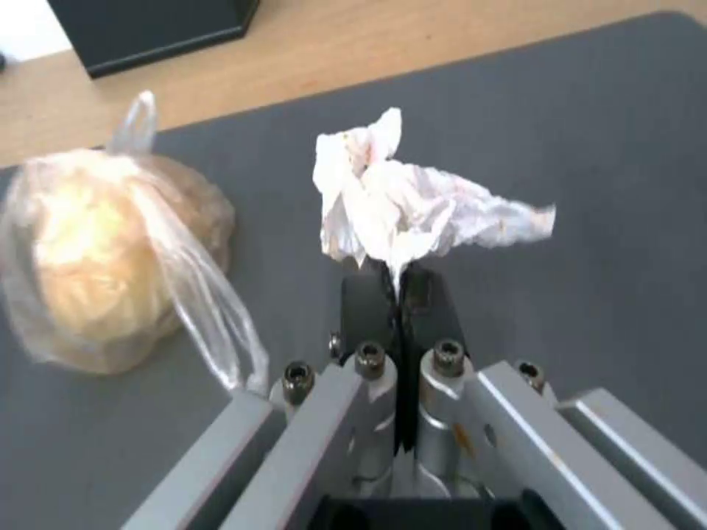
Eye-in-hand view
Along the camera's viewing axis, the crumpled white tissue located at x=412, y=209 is 131 millimeters out.
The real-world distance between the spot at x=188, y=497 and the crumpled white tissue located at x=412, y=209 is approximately 97 millimeters.
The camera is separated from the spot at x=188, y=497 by 60 millimeters.
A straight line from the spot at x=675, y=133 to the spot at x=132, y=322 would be 281 millimeters long.
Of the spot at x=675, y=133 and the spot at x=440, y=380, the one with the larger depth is the spot at x=675, y=133.
